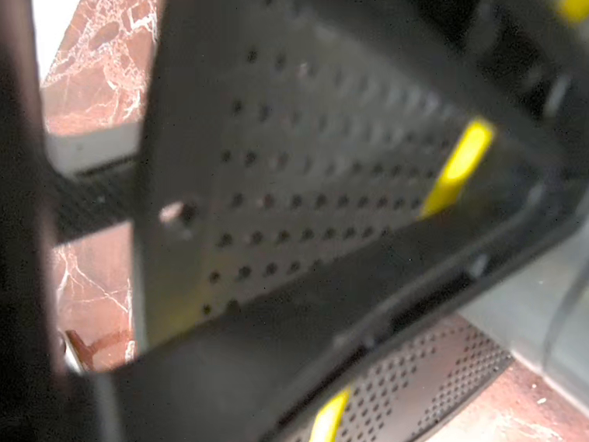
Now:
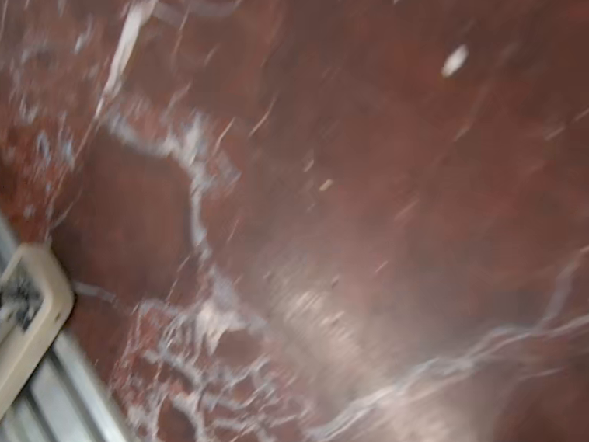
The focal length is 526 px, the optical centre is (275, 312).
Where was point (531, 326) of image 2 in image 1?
out of view
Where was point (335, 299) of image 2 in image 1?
out of view
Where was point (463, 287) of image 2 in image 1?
out of view
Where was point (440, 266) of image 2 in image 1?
out of view
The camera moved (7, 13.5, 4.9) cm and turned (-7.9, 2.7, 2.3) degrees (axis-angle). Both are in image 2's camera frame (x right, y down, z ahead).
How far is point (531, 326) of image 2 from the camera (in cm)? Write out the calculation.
Same point in image 1: out of view, so can't triangulate
Depth by eye ≈ 13.6 cm
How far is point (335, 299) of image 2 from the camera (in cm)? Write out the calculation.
Same point in image 1: out of view, so can't triangulate
Depth by eye ≈ 16.8 cm
